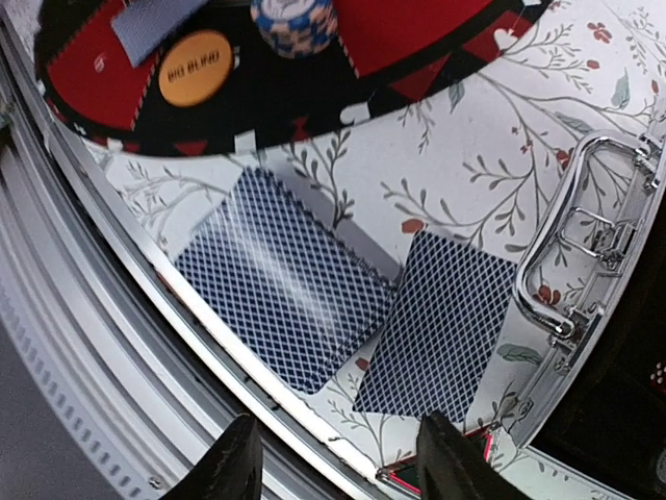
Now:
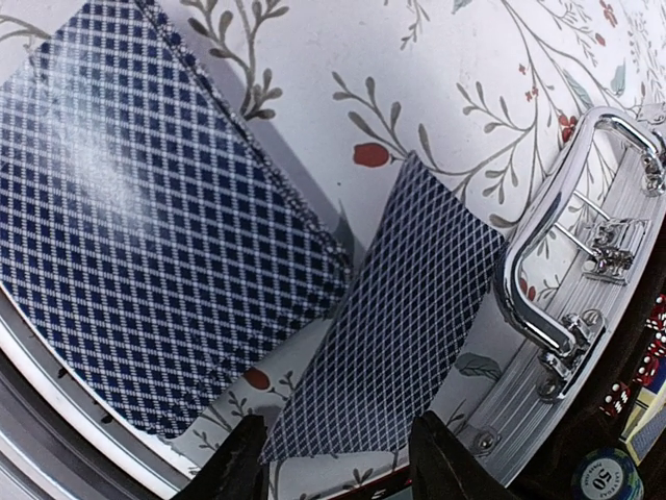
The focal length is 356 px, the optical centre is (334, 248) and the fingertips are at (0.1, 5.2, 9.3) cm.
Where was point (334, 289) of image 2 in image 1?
[390, 305]
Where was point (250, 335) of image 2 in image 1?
[351, 334]
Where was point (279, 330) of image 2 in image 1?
[366, 330]
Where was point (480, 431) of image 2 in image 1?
[522, 402]
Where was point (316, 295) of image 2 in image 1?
[381, 309]
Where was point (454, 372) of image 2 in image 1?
[496, 359]
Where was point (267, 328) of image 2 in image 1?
[359, 329]
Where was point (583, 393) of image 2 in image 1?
[588, 366]
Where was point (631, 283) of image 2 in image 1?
[625, 273]
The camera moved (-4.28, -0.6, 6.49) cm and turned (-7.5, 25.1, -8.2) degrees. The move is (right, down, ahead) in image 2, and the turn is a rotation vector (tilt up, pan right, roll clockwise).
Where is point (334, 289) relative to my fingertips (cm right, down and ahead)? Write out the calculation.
Match in image 1: (390, 305)
Lens distortion: small
Without the rotation = (390, 305) rotated by (7.5, -25.1, 8.2) degrees = (226, 254)
Shift in x = 226 - 334 = -108 px
Pixels from centre = 226 - 334 = -108 px
Depth = (focal length * move right - pixels from centre * move ahead) / shift = (356 * (-4.28) - (-108) * 6.49) / (-108) = (-1523.68 - (-700.92)) / (-108) = -822.76 / (-108) = 7.6 cm
Right of the camera = (x - centre x) * depth / focal length = (334 - 334) * 7.6 / 356 = 0.0 cm
Down from the camera = (y - centre y) * depth / focal length = (289 - 248) * 7.6 / 356 = 0.9 cm
From the fingertips = (right, down, depth) - fingertips = (0.0, 0.9, 7.6) - (0.1, 5.2, 9.3) = (-0.1, -4.3, -1.7) cm
If I closed now, would that point be between the fingertips? no
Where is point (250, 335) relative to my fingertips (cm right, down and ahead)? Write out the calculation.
Match in image 1: (351, 334)
Lens distortion: small
Without the rotation = (351, 334) rotated by (7.5, -25.1, 8.2) degrees = (179, 280)
Shift in x = 179 - 250 = -71 px
Pixels from centre = 179 - 334 = -155 px
Depth = (focal length * move right - pixels from centre * move ahead) / shift = (356 * (-4.28) - (-155) * 6.49) / (-71) = (-1523.68 - (-1005.95)) / (-71) = -517.73 / (-71) = 7.3 cm
Right of the camera = (x - centre x) * depth / focal length = (250 - 334) * 7.3 / 356 = -1.7 cm
Down from the camera = (y - centre y) * depth / focal length = (335 - 248) * 7.3 / 356 = 1.8 cm
From the fingertips = (right, down, depth) - fingertips = (-1.7, 1.8, 7.3) - (0.1, 5.2, 9.3) = (-1.8, -3.4, -2.0) cm
If I closed now, would that point be between the fingertips? no
